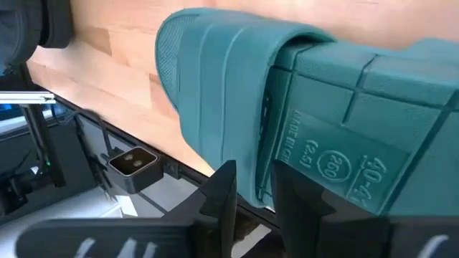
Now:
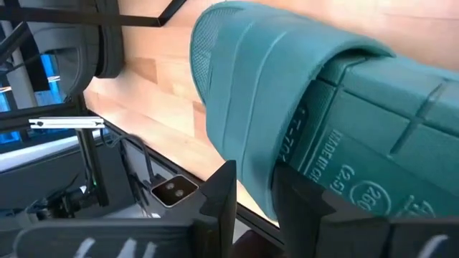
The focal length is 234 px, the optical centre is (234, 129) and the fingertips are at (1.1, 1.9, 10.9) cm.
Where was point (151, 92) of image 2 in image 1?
[105, 65]
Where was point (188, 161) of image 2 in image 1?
[146, 133]
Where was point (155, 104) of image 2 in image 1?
[110, 76]
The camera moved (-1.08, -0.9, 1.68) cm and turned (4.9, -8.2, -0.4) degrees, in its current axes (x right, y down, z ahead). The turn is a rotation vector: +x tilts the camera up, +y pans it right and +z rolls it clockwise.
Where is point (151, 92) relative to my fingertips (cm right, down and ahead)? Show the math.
Same point in image 1: (105, 65)
Lens distortion: small
Without the rotation = (105, 65) rotated by (-4.9, 8.2, 0.4) degrees = (148, 89)
Parallax in x = 148 - 151 = -3 px, too small to triangulate
Depth ≈ 30.5 cm
Right of the camera = (x - centre x) · depth / focal length = (151 - 234) · 30.5 / 234 = -10.8 cm
Down from the camera = (y - centre y) · depth / focal length = (92 - 129) · 30.5 / 234 = -4.8 cm
Offset = (right, down, depth) - fingertips = (-10.8, -4.8, 30.5) - (1.1, 1.9, 10.9) = (-11.9, -6.7, 19.6) cm
If I closed now, would that point be between the fingertips? no
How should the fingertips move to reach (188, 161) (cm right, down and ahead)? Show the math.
Same point in image 1: (146, 133)
Lens distortion: small
Without the rotation = (146, 133) rotated by (-4.9, 8.2, 0.4) degrees = (182, 152)
Parallax in y = 152 - 161 = -9 px, too small to triangulate
Depth ≈ 28.8 cm
Right of the camera = (x - centre x) · depth / focal length = (188 - 234) · 28.8 / 234 = -5.7 cm
Down from the camera = (y - centre y) · depth / focal length = (161 - 129) · 28.8 / 234 = 3.9 cm
Offset = (right, down, depth) - fingertips = (-5.7, 3.9, 28.8) - (1.1, 1.9, 10.9) = (-6.8, 2.0, 17.9) cm
If I closed now, would that point be between the fingertips? no
